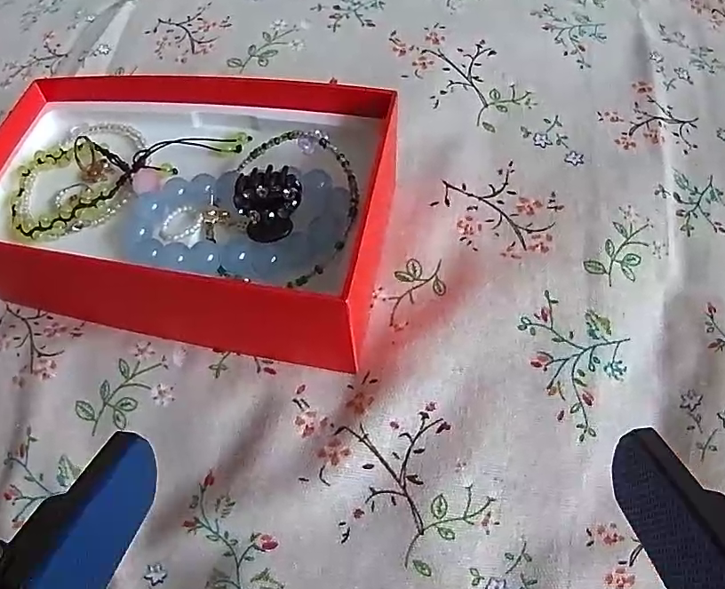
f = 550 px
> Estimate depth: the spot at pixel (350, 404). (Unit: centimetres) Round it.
Approximately 19 cm.
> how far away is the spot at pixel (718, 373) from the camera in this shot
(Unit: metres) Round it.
Approximately 0.18 m.
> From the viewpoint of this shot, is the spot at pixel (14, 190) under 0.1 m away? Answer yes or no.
No.
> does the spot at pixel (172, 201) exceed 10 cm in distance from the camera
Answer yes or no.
Yes.
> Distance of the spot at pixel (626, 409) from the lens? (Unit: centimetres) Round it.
Approximately 18 cm.
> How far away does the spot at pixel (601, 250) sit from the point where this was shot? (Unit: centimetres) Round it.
Approximately 21 cm.
